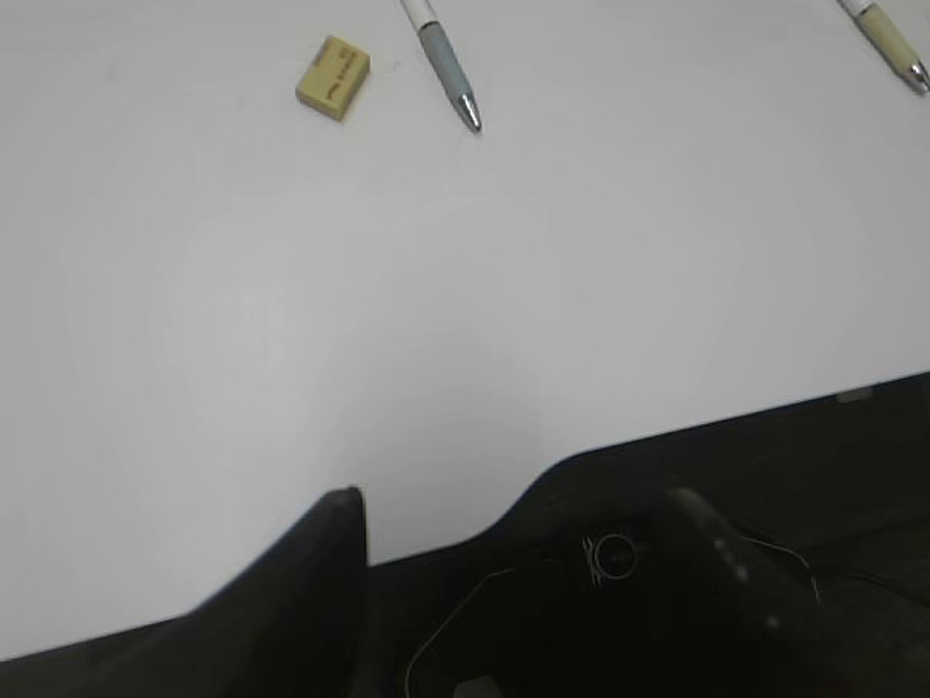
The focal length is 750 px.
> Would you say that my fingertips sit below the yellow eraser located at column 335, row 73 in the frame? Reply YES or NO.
YES
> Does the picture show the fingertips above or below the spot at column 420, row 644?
above
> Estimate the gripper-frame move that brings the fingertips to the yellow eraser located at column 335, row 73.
left: 7.4 centimetres; up: 6.6 centimetres; forward: 26.1 centimetres
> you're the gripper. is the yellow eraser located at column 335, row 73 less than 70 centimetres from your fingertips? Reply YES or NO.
YES
